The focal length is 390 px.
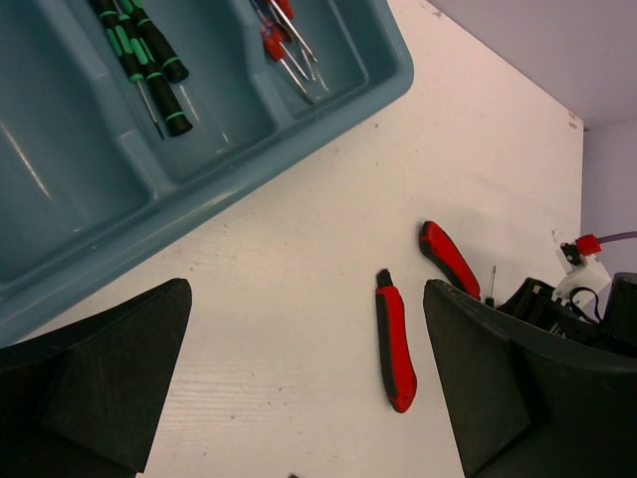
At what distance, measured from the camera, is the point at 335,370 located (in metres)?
0.410

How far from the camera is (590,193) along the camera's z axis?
0.779 m

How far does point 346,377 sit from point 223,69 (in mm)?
324

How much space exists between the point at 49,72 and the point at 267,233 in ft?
0.669

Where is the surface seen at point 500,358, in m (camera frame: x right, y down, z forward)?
(0.040, 0.025, 0.086)

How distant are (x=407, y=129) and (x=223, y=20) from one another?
0.868 ft

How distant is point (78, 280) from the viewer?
0.208 m

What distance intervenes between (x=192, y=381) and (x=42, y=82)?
249 mm

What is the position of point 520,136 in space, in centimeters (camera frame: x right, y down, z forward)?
(32.7, -17.6, 63.6)

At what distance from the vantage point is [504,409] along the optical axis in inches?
3.34

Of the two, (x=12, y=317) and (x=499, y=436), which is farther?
(x=12, y=317)

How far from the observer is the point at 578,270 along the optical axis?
425mm

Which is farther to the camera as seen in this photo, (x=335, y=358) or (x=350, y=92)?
(x=335, y=358)

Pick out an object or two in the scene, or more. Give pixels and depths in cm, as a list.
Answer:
- green-and-black screwdrivers (145, 61): 30.2 cm

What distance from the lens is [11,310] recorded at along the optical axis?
0.632 ft

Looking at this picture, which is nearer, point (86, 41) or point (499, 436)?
point (499, 436)

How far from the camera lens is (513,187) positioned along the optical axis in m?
0.616

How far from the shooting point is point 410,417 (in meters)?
0.467
